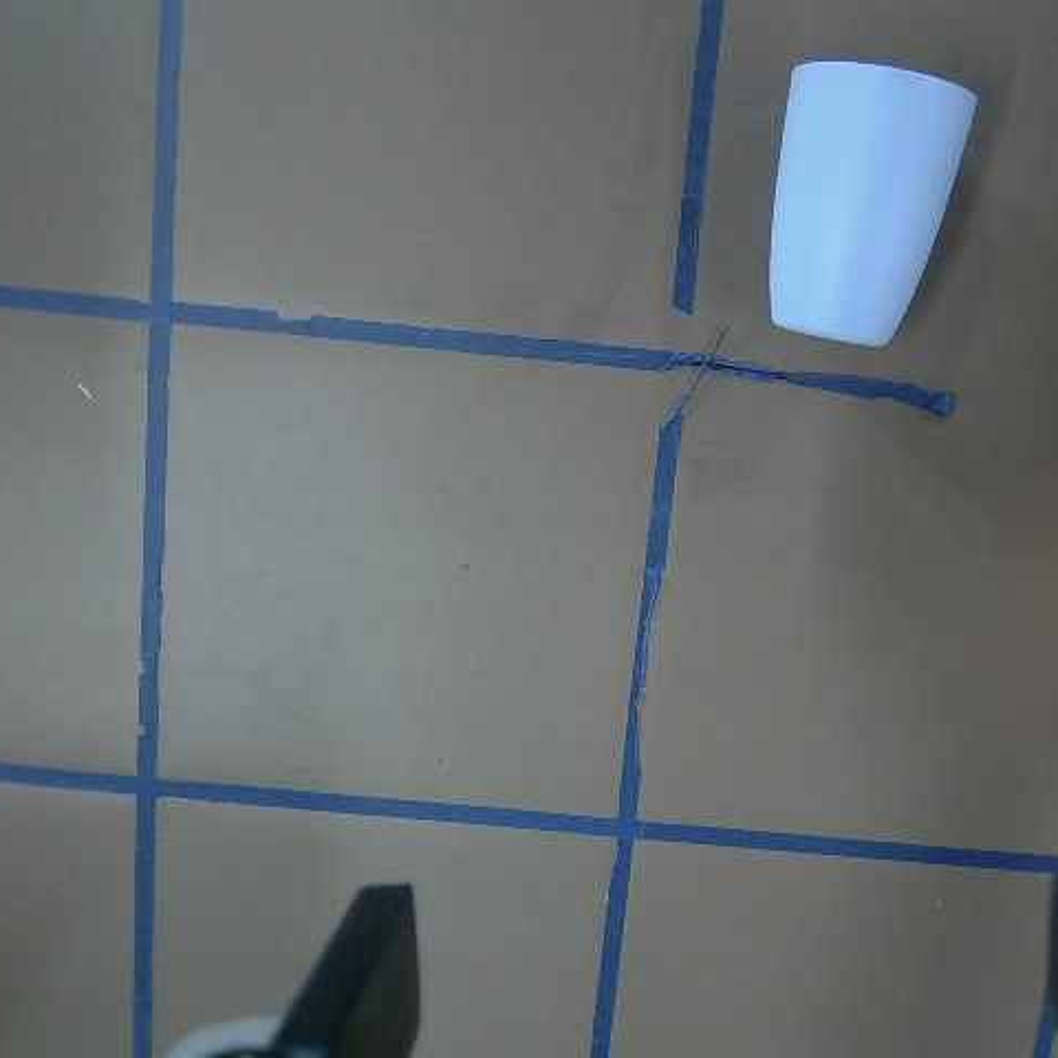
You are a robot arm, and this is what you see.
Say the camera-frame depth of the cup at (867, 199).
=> 415 millimetres.
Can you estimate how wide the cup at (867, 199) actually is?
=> 72 millimetres.
